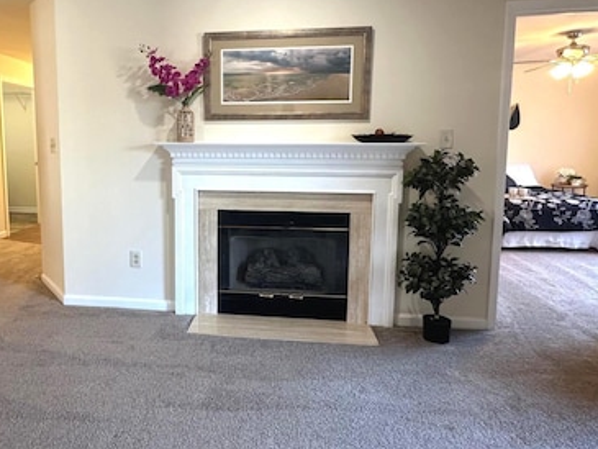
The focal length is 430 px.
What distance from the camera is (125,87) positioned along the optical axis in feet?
9.02

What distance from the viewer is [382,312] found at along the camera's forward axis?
303 cm

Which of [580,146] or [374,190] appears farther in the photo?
[580,146]

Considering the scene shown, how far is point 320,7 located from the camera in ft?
8.91

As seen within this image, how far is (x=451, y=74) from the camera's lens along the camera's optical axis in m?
2.82

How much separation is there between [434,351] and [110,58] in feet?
9.06

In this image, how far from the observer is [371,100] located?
2.84m

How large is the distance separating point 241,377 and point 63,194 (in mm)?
1838

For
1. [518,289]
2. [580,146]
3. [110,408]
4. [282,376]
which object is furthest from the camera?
[580,146]

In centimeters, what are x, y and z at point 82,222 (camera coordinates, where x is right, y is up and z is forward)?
(-159, 2, 293)

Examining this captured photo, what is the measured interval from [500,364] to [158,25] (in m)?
2.89

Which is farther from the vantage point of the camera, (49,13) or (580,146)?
(580,146)

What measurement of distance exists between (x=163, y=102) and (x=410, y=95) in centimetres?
161

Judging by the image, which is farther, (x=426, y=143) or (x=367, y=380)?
(x=426, y=143)

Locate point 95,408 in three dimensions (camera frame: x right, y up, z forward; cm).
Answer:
(-92, -83, 188)

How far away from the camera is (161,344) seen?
252cm

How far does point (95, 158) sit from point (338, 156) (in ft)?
5.49

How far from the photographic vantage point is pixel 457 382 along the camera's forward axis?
242cm

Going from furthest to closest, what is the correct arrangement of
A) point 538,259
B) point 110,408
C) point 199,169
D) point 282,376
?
point 538,259 > point 199,169 > point 282,376 > point 110,408

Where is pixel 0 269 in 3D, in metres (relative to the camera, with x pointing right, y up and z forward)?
(-2.79, -0.43, 3.64)

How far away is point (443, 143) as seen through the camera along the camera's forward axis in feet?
9.53

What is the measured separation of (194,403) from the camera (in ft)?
6.56

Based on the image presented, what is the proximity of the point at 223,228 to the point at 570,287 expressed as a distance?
2.98 m
